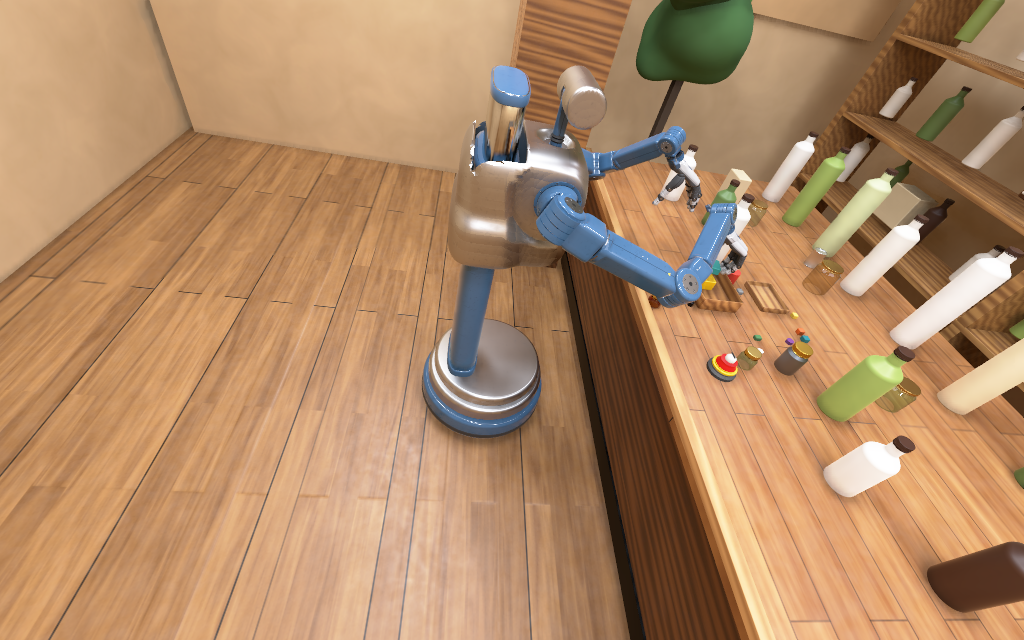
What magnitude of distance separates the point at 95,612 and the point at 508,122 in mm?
2052

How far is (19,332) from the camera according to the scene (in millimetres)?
2025

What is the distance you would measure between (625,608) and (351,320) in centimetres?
195.3

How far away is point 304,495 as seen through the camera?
1.762 metres

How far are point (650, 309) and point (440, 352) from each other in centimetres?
98.3

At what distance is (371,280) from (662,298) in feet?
6.342

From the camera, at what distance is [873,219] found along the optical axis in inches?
115.68

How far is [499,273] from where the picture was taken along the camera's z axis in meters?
3.004

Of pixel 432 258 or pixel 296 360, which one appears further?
pixel 432 258

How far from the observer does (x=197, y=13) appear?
116.84 inches

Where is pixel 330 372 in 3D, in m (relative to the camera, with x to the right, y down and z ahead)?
(-0.941, 0.272, 2.191)

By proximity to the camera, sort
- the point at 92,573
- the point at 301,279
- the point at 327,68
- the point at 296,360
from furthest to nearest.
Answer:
1. the point at 327,68
2. the point at 301,279
3. the point at 296,360
4. the point at 92,573

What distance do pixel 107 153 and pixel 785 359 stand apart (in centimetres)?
404.3

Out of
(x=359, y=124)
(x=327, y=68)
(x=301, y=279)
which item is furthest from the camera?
(x=359, y=124)

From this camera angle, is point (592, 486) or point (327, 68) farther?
point (327, 68)

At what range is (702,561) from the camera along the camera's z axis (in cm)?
125.9

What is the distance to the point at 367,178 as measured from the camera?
3.545 meters

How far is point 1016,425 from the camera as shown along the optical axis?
1.623 meters

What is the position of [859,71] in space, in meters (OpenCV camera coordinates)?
(2.783, -1.990, 3.386)

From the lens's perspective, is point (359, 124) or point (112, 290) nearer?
point (112, 290)

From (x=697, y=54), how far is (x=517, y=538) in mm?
2559

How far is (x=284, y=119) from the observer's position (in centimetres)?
349.6

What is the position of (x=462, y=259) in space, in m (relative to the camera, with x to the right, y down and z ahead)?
(-0.165, -0.201, 1.405)
